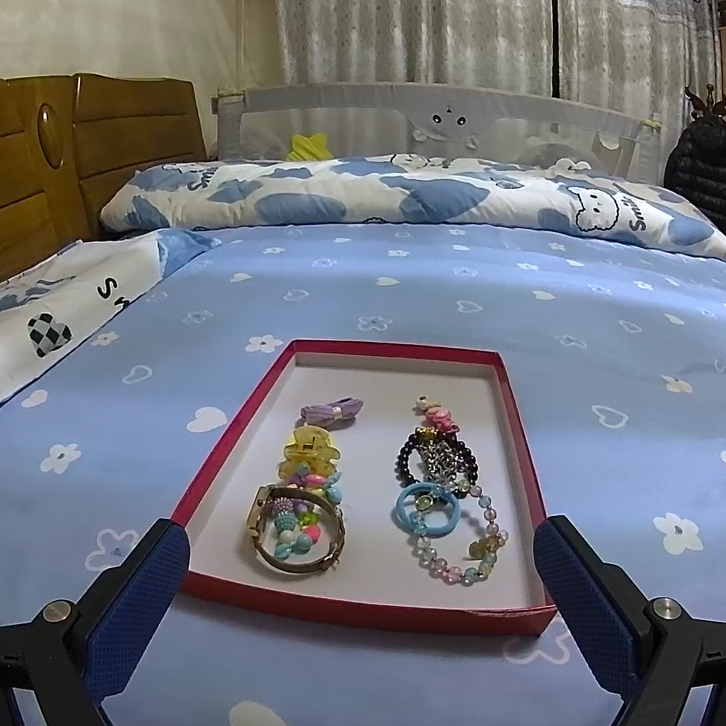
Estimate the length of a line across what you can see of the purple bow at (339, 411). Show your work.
True span ~ 5.0 cm
Opposite edges: (303, 420), (362, 407)
Span in pixels = sqrt((362 - 303)**2 + (420 - 407)**2) = 60 px
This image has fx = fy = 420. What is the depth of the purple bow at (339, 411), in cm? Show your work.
Depth = focal length * true span / span in pixels = 420 * 5.0 / 60 = 35.0 cm
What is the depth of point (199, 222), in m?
0.976
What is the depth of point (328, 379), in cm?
41.0
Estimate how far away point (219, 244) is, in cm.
85.3
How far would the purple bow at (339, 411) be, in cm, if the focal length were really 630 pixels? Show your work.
Depth = focal length * true span / span in pixels = 630 * 5.0 / 60 = 52.5 cm
